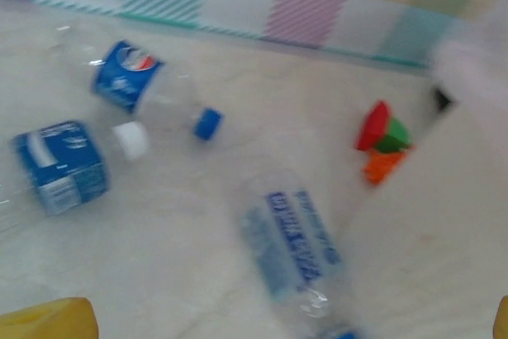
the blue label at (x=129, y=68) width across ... 0.039 m
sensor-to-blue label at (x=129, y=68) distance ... 0.341 m
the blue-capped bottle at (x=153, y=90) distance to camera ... 0.344 m
